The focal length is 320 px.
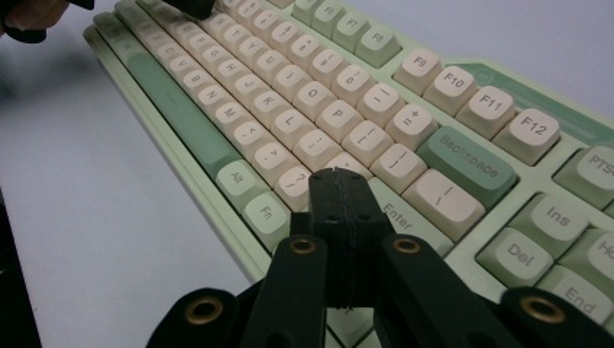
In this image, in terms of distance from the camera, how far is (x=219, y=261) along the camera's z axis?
0.506 ft

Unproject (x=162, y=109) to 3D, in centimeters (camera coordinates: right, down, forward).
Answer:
(-8.1, -3.6, 17.7)

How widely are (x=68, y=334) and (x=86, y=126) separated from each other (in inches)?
5.37

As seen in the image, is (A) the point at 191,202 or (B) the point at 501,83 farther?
(A) the point at 191,202

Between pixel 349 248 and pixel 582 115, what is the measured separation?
13.0cm

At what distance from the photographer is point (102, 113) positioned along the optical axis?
0.731 feet

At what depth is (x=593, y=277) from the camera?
0.101m

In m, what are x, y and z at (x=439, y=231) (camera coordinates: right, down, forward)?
(0.050, 0.022, 0.119)

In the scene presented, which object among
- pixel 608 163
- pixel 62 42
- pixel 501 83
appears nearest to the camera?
pixel 608 163

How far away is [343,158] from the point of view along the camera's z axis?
5.49 inches

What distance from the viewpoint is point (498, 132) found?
0.442 ft

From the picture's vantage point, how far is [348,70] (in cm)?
15.9

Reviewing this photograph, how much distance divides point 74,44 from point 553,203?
1.177 feet

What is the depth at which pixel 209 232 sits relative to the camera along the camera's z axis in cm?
16.3

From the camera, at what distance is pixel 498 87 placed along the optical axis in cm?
14.6

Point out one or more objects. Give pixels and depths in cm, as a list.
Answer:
- Enter key [406, 218]: 12.2 cm

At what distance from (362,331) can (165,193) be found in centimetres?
13.2

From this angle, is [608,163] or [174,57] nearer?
[608,163]
